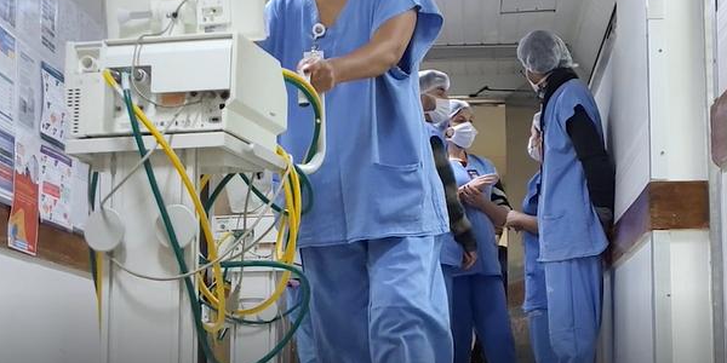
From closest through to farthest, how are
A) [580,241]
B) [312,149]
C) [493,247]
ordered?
[312,149]
[580,241]
[493,247]

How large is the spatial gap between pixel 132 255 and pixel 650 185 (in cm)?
165

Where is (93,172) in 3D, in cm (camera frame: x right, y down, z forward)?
(-44, -2, 200)

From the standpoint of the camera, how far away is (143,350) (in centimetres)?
189

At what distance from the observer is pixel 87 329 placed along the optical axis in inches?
189

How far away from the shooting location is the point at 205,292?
2093mm

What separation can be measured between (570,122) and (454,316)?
108 centimetres

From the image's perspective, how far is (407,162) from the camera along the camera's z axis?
264cm

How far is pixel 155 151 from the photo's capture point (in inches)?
75.5

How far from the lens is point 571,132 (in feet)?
13.1

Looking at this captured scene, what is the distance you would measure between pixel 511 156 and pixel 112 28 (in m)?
6.29

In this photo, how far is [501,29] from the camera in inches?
271

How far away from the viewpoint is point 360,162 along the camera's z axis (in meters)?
2.61

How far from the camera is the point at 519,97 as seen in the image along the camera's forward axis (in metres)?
8.15

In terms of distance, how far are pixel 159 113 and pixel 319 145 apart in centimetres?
39

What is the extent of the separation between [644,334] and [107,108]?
1.94 m

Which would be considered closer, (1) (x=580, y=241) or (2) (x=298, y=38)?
(2) (x=298, y=38)

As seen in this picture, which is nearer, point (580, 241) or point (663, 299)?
point (663, 299)

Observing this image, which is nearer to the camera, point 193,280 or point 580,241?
point 193,280

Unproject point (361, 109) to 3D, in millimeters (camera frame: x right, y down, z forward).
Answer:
(-4, -157, 2625)

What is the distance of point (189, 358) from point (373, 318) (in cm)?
67

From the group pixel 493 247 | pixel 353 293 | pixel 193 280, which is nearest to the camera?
pixel 193 280

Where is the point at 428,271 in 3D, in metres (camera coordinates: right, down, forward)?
(0.14, 0.19, 2.58)
